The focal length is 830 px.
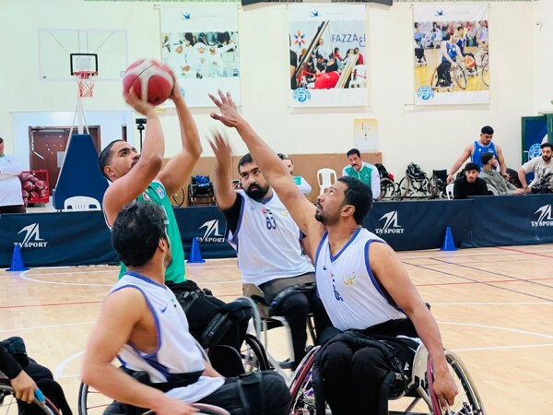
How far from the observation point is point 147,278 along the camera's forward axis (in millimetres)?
2865

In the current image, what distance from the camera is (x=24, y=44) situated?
19.3 m

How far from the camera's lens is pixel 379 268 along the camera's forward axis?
12.1 ft

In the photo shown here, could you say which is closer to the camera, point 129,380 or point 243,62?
point 129,380

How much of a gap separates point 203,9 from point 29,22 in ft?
13.4

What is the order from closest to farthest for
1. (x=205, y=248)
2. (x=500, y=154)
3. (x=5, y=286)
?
(x=5, y=286)
(x=205, y=248)
(x=500, y=154)

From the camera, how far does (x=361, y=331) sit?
3.79 m

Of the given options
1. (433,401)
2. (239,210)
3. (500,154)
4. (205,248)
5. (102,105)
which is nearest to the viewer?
(433,401)

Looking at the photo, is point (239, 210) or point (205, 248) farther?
point (205, 248)

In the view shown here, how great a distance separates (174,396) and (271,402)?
0.35 metres

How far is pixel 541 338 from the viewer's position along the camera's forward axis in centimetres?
665

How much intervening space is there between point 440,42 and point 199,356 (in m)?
19.2

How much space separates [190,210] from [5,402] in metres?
6.84

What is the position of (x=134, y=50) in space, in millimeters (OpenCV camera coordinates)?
(-3400, -3752, 19766)

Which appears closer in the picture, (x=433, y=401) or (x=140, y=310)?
(x=140, y=310)

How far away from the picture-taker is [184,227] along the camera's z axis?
472 inches

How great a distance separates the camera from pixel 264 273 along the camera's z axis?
5.19m

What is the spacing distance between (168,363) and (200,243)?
9372 mm

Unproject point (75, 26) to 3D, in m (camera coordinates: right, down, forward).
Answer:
(-4.71, -4.24, 19.38)

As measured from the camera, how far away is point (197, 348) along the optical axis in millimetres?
3047

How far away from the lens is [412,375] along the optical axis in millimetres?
3594

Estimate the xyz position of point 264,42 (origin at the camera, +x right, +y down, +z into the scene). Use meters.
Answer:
(-0.28, -4.04, 20.34)

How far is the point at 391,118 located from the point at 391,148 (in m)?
0.74
